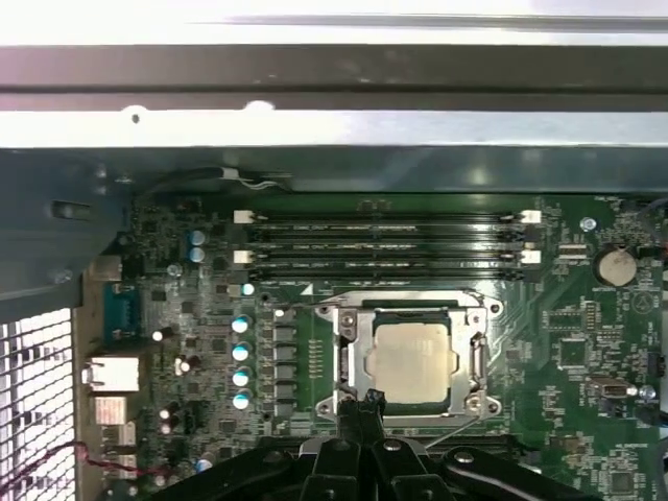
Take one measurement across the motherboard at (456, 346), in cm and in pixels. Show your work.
Physical size ≈ 30.6 cm
Endpoints: (106, 344), (660, 348)
Size in pixels = √((660 - 106)² + (348 - 344)²) = 554 px
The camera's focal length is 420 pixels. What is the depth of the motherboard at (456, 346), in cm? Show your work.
Distance from the camera = focal length · physical size / size in pixels = 420 · 30.6 / 554 = 23.2 cm
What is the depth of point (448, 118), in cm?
7.7
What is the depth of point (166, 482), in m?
0.226
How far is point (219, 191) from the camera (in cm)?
22.4
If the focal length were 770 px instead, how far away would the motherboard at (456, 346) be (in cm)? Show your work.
Distance from the camera = focal length · physical size / size in pixels = 770 · 30.6 / 554 = 42.5 cm
